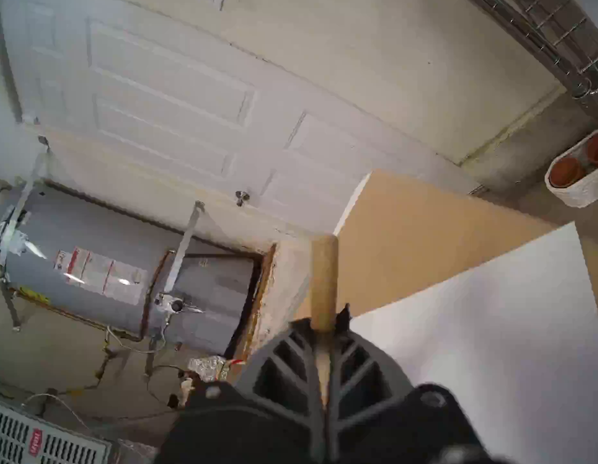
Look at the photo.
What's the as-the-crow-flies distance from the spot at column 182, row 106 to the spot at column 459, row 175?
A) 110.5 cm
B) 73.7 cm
A
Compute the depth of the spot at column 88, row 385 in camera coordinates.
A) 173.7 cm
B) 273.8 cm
A
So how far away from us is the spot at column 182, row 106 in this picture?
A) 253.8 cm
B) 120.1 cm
B
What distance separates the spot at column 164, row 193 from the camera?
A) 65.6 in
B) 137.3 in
A
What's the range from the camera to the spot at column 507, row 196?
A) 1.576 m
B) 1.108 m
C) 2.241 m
B
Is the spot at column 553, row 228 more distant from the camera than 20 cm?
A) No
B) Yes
A
